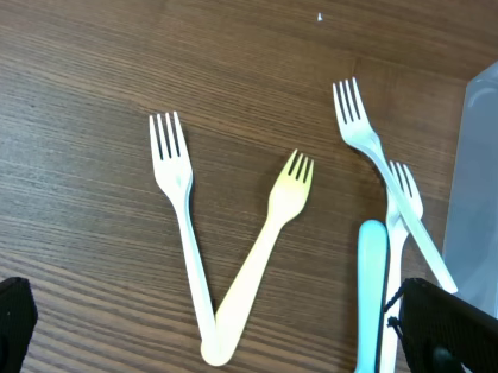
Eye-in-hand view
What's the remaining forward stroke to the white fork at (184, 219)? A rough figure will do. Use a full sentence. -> The white fork at (184, 219) lies ahead of the gripper tips, along the gripper axis, by 15 cm.
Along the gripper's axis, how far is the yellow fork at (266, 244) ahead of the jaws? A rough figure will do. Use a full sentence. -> The approach-axis offset between the TCP and the yellow fork at (266, 244) is 15 cm.
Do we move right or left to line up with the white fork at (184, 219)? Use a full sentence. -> Relative to the end effector, the white fork at (184, 219) falls on the left.
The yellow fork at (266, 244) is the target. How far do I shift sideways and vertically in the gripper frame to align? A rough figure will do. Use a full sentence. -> The in-plane displacement from the gripper axis to the yellow fork at (266, 244) amounts to 3 cm right and 10 cm down.
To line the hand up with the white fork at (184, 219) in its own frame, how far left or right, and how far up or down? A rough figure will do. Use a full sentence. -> In the end effector's frame, pointing the fingers straight at the white fork at (184, 219) calls for a shift of 2 cm left and 8 cm down.
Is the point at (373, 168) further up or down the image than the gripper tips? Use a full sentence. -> In the image, the point at (373, 168) appears further up.
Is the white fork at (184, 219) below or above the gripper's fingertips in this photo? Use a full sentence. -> The white fork at (184, 219) appears above the gripper's fingertips in the photo.
